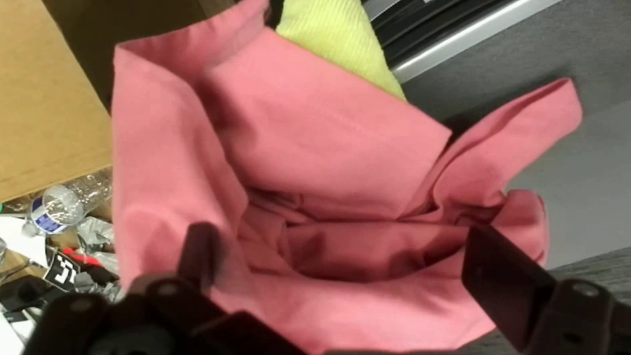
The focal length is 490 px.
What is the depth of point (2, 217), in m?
0.787
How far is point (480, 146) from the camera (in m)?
0.202
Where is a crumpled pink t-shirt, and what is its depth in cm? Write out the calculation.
Position in the image: (332, 146)
Endpoints: (111, 122), (548, 248)
Apparent span = sqrt((548 - 111)^2 + (248 - 122)^2) = 455 px
Real span: about 17.7 cm
Distance = focal length * real span / apparent span = 490 * 17.7 / 455 = 19.1 cm
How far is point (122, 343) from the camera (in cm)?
10.9
